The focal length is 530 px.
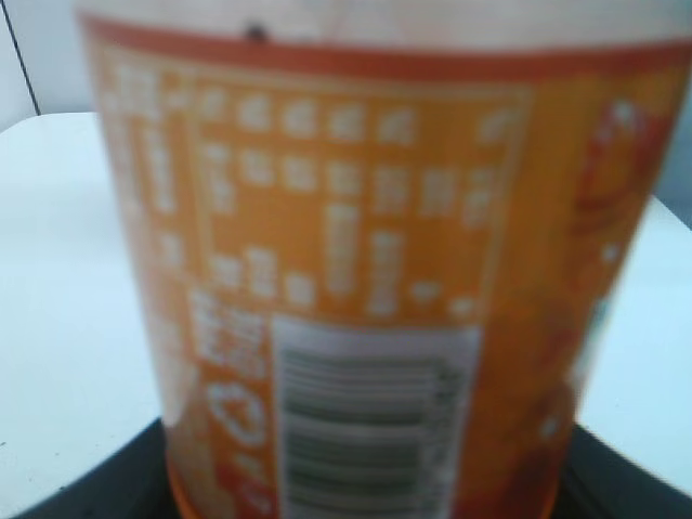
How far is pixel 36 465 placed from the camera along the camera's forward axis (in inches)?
7.75

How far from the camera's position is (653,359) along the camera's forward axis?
241mm

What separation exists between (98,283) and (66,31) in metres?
0.385

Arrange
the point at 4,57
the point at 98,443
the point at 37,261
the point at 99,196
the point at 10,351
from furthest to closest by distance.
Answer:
1. the point at 4,57
2. the point at 99,196
3. the point at 37,261
4. the point at 10,351
5. the point at 98,443

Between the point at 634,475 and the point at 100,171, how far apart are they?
0.444m

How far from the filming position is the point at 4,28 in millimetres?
540

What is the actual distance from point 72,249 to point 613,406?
304mm

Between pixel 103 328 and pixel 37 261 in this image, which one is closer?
pixel 103 328

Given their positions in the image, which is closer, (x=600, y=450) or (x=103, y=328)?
(x=600, y=450)

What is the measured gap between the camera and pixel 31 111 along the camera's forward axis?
0.585 metres

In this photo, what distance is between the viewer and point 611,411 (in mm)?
216

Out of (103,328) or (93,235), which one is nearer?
(103,328)

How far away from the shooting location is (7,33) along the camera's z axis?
0.544m

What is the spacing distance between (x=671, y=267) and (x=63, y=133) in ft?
1.707

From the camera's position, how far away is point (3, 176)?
1.414 feet

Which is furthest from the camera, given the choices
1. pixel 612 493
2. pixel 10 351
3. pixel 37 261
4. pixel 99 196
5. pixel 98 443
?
pixel 99 196

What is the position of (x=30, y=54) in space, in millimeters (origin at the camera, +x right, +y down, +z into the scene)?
(-333, -216, 561)

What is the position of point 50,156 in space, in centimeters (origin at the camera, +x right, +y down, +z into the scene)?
(-25.8, -9.0, 46.7)

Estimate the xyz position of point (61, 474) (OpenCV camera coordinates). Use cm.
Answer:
(-10.1, 7.6, 19.4)

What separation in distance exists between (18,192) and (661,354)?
430mm

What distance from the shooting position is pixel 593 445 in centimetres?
8.4

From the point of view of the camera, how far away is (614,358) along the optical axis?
0.242 meters

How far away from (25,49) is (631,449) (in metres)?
0.639
